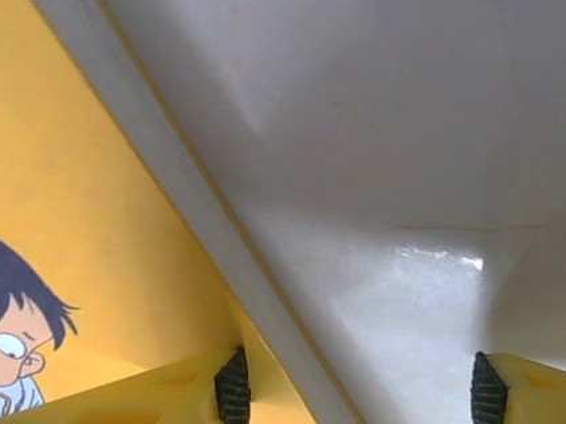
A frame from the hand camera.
Question: how far is the cover @ (x=38, y=215) off the gripper line vertically in the hand cam
Answer: up: 1.2 inches

Question: The cover @ (x=38, y=215), left of the hand or right of it?
Answer: left

